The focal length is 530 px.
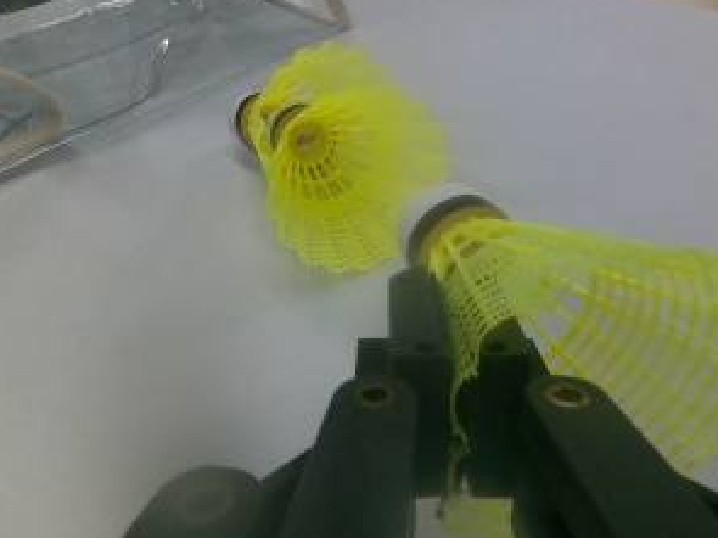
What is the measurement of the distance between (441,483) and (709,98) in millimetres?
241

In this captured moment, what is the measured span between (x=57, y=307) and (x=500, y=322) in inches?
7.03

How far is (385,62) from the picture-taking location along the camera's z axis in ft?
0.995

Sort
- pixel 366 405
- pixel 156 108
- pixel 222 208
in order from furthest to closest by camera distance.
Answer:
pixel 156 108, pixel 222 208, pixel 366 405

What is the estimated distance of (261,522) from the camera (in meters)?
0.054

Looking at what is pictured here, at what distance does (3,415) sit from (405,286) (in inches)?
5.79

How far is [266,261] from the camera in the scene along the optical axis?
0.665 feet

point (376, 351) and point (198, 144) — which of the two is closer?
point (376, 351)

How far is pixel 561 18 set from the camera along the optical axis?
31.0 centimetres

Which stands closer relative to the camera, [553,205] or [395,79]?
[553,205]

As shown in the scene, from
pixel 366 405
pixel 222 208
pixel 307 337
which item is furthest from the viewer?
pixel 222 208

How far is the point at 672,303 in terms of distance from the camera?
12.0 centimetres

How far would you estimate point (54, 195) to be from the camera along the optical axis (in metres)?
0.254

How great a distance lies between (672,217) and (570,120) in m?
0.073

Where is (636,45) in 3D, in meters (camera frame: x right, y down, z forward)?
(0.149, -0.121, 0.276)

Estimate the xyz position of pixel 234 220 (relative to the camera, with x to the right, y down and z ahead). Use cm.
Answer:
(-5.1, -2.0, 22.2)

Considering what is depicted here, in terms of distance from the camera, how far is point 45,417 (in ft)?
0.552

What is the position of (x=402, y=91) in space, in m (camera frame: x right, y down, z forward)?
(0.023, -0.093, 0.278)

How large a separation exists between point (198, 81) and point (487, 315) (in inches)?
11.09

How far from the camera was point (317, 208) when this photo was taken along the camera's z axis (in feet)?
0.677

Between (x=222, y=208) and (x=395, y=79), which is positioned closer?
(x=222, y=208)

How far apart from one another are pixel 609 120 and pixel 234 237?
0.566ft

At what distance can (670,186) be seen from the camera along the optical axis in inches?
7.80
